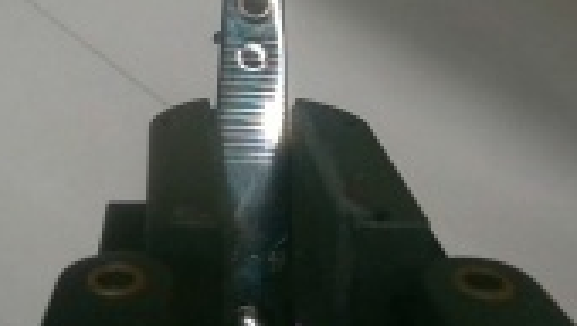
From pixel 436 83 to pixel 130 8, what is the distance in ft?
0.38

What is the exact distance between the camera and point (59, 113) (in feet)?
0.85

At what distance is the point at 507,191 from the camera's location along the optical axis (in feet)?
0.83

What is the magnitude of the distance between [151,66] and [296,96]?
0.178ft

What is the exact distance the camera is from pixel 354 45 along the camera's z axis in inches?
10.60

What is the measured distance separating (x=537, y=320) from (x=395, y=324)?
15mm

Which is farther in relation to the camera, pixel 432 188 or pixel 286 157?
pixel 432 188

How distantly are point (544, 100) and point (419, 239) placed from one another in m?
0.20

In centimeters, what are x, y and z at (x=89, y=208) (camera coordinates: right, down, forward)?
(-6.9, 1.6, 24.8)

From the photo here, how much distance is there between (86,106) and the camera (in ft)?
0.85

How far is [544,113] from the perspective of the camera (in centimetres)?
26.2

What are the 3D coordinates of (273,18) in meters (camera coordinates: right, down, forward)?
(-0.002, -0.018, 0.090)

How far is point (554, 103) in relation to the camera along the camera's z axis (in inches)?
10.35

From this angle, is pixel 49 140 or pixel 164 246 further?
pixel 49 140

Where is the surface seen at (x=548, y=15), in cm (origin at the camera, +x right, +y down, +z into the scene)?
(9.0, -5.3, 27.4)

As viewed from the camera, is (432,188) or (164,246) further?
(432,188)

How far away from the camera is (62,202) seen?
249mm

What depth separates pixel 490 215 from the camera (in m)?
0.25

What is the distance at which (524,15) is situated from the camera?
273 millimetres

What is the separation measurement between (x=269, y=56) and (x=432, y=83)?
183 millimetres

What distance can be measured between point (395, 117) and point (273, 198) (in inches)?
6.77
